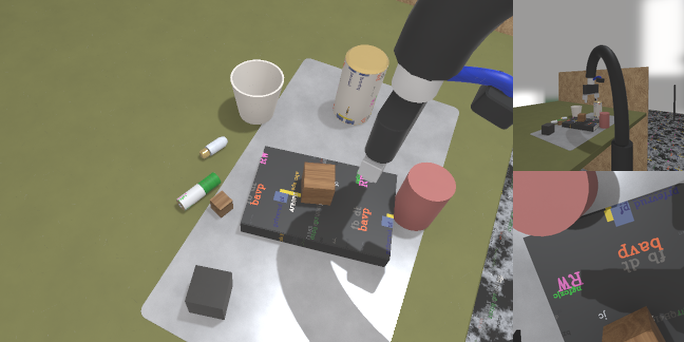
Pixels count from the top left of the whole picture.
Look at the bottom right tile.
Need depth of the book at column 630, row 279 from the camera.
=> It's roughly 9.9 in from the lens.
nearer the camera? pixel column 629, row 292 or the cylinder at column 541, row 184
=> The cylinder at column 541, row 184 is nearer the lens.
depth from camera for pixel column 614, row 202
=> The depth is 10.4 in.
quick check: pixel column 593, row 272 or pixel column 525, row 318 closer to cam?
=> Pixel column 593, row 272 is the nearer one.
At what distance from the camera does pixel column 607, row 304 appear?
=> 10.2 in, roughly.
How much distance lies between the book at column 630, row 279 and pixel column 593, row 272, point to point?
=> My estimate is 1.3 in.
